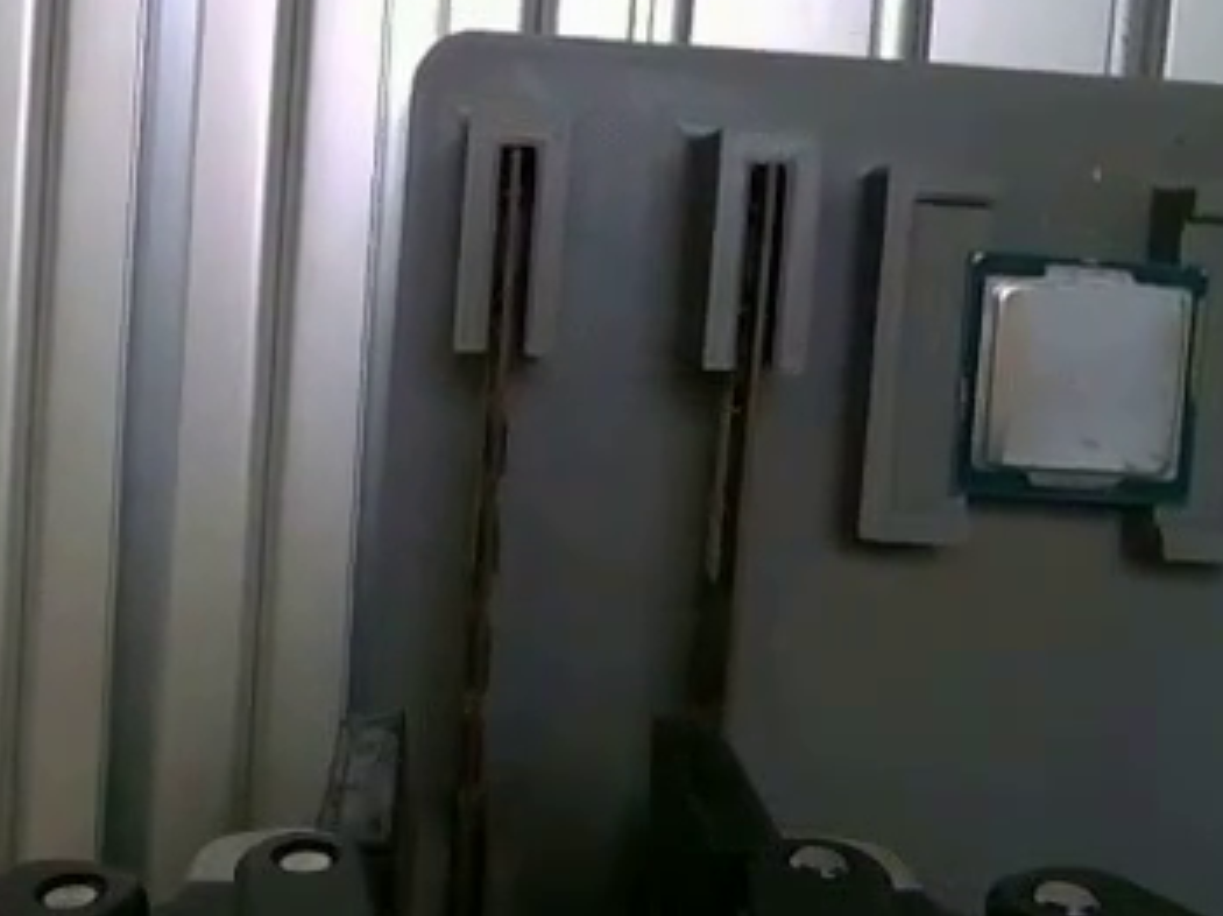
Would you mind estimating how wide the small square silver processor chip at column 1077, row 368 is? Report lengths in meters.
0.033 m
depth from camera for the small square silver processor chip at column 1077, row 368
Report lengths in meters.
0.206 m
